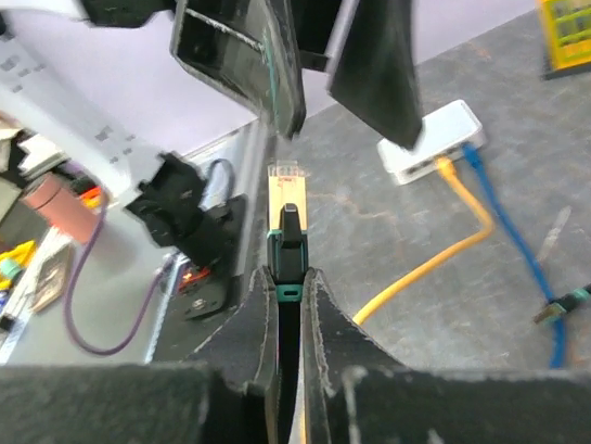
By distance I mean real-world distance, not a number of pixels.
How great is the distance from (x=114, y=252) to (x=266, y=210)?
1.050 ft

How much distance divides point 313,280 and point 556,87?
0.486 metres

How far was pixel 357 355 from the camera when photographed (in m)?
0.081

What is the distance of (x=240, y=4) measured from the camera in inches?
7.62

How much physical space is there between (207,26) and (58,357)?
0.628m

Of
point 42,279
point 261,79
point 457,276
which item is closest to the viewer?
point 261,79

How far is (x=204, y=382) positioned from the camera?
34mm

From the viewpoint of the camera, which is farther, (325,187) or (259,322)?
(325,187)

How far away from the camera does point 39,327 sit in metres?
0.766

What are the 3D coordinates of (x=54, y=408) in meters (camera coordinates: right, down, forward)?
(-0.017, 0.013, 0.032)

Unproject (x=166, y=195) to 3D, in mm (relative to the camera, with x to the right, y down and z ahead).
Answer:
(-143, -29, 522)

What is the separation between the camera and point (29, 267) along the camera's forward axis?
0.939 metres

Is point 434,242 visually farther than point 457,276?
Yes

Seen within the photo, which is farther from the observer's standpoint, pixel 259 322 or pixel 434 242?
pixel 434 242

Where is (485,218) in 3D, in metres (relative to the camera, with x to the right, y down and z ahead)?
(0.177, -0.003, 0.435)

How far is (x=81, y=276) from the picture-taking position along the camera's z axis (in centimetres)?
80.3

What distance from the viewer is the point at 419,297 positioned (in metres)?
0.417

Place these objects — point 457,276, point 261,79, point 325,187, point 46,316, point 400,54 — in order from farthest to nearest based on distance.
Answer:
point 46,316
point 325,187
point 457,276
point 400,54
point 261,79

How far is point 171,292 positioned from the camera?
617 mm

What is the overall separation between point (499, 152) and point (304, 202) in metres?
0.397

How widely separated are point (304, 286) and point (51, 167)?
128.3 cm

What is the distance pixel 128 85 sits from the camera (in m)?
0.799

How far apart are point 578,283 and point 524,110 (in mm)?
227
